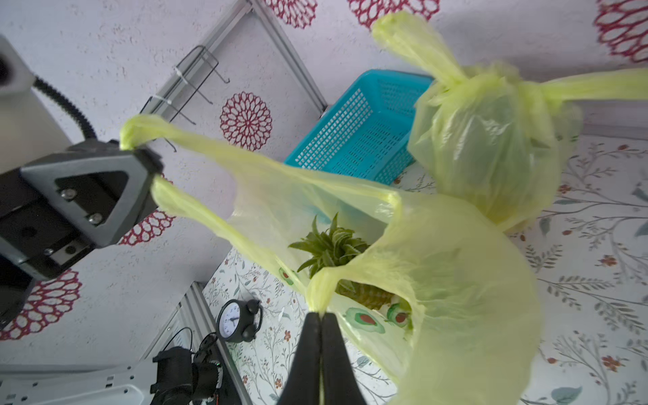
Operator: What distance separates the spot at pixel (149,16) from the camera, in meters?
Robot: 0.506 meters
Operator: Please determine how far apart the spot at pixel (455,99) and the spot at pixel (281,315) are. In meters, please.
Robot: 0.503 meters
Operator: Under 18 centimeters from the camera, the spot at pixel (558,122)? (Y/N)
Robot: N
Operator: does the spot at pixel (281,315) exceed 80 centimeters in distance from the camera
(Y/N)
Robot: N
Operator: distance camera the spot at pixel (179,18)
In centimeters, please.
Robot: 53.9 centimeters
